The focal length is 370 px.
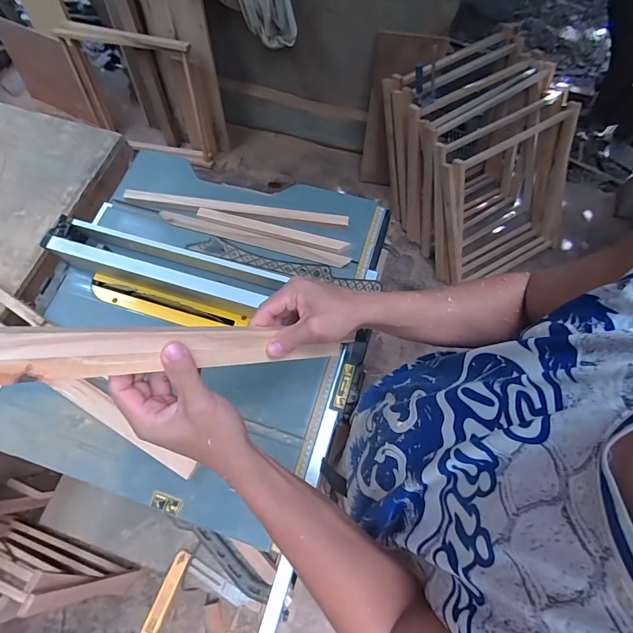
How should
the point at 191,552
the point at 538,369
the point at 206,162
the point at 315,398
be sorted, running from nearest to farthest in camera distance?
the point at 538,369 → the point at 315,398 → the point at 191,552 → the point at 206,162

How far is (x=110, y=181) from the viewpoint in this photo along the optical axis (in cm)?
90.8

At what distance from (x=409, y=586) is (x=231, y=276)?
0.562 m

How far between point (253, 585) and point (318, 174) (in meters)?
1.838

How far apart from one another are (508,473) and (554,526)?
5.1cm

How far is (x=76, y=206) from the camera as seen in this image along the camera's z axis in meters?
0.856

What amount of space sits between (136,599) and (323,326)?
5.114ft

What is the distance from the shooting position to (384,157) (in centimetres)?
175.4

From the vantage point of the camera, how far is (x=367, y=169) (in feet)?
6.034

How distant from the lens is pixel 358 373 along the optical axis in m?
0.692

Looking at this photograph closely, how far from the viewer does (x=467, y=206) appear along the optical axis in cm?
192.1

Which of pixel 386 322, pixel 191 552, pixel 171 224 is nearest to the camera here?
pixel 386 322

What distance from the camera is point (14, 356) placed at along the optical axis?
243 millimetres

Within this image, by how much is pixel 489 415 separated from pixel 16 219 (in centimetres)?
102.9

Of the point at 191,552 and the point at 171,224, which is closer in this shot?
the point at 171,224

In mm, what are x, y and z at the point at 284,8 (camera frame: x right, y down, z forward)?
(-125, -1193, 1437)

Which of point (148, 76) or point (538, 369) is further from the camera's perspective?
point (148, 76)

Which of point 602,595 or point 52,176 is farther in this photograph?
point 52,176

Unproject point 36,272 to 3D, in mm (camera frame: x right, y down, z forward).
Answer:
(-599, -95, 794)

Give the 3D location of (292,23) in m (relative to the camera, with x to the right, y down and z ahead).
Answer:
(-0.095, -1.167, 1.476)

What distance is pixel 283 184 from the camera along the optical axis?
197.0cm

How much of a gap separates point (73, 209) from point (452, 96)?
1360 millimetres

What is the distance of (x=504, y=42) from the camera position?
5.051 feet
